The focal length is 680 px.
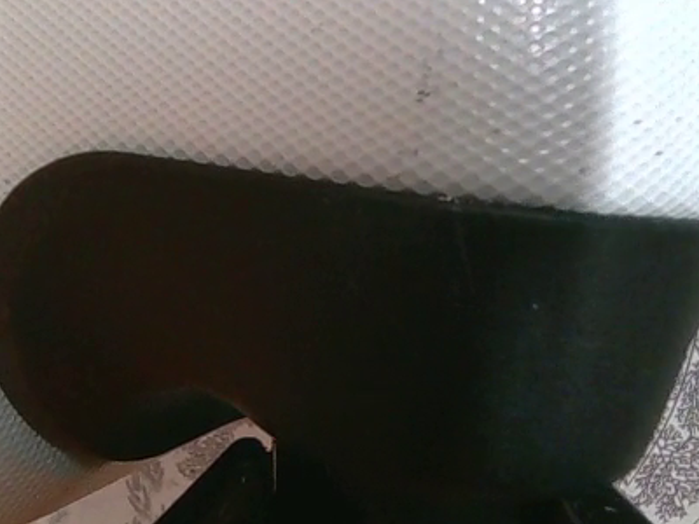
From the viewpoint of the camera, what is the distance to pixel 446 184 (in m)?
0.062

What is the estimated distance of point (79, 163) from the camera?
0.080 metres

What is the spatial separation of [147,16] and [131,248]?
0.026m

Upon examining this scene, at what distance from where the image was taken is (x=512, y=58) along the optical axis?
0.195 feet

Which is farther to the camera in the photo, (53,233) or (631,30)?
(53,233)

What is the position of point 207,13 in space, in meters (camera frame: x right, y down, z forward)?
(-0.014, -0.025, 0.068)

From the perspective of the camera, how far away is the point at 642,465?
0.267m

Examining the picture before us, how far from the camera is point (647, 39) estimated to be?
0.203ft

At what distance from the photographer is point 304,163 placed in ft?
0.219

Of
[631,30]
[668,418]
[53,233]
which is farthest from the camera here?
[668,418]

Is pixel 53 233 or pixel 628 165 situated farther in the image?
pixel 53 233

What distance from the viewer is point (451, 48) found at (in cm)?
6.0

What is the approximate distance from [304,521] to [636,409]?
0.040 m

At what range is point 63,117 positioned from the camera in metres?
0.079

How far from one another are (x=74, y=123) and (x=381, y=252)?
39 millimetres

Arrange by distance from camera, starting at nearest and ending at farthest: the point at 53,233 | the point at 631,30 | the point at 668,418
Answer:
the point at 631,30 → the point at 53,233 → the point at 668,418

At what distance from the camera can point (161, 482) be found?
37.1 centimetres

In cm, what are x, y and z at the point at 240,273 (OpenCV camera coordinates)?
(-1.1, 0.1, 7.3)

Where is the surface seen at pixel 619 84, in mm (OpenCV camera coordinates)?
(25, -16, 61)

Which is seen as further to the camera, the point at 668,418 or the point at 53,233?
the point at 668,418

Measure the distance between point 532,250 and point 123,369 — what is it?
0.055 m

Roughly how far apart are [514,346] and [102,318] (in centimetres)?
5.1
